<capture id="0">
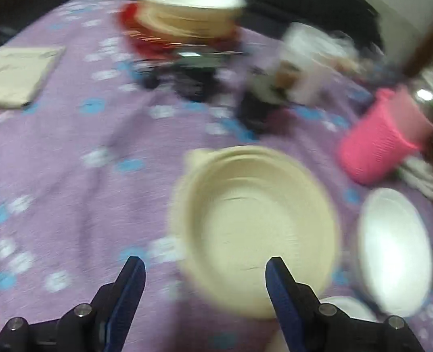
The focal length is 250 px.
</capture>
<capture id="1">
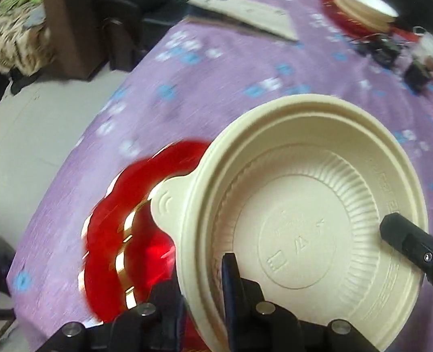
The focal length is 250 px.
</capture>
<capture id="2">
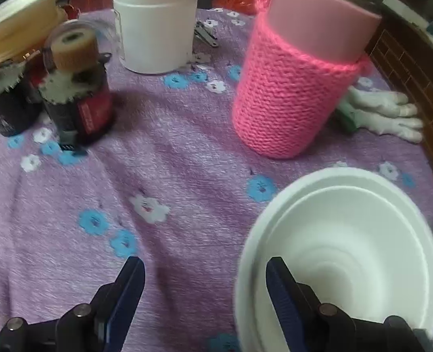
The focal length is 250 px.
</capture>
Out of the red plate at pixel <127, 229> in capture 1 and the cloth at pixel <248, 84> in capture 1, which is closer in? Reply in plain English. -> Between the red plate at pixel <127, 229> in capture 1 and the cloth at pixel <248, 84> in capture 1, the lens is nearest to the red plate.
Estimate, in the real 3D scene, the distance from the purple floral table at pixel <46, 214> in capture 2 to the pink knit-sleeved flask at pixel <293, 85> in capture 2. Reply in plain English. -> The purple floral table at pixel <46, 214> in capture 2 and the pink knit-sleeved flask at pixel <293, 85> in capture 2 sit about 19.0cm from each other.
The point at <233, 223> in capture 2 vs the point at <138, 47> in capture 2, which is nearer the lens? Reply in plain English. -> Comparing the point at <233, 223> in capture 2 and the point at <138, 47> in capture 2, the smaller distance from the camera belongs to the point at <233, 223> in capture 2.
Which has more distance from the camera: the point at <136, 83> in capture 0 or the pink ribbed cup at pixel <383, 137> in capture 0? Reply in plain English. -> When the pink ribbed cup at pixel <383, 137> in capture 0 and the point at <136, 83> in capture 0 are compared by camera distance, the farther is the point at <136, 83> in capture 0.
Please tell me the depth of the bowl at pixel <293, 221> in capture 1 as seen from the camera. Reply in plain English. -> Seen from the camera, the bowl at pixel <293, 221> in capture 1 lies at a depth of 13.7cm.
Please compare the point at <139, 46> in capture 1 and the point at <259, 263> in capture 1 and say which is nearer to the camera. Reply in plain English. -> Between the point at <139, 46> in capture 1 and the point at <259, 263> in capture 1, the lens is nearest to the point at <259, 263> in capture 1.
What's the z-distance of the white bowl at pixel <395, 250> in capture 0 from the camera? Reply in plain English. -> The estimated depth of the white bowl at pixel <395, 250> in capture 0 from the camera is 25.0cm.
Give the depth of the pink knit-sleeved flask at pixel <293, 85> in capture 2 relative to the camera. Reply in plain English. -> In camera coordinates, the pink knit-sleeved flask at pixel <293, 85> in capture 2 has a depth of 14.0cm.
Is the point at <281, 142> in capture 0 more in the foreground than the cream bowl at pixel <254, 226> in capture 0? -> No.
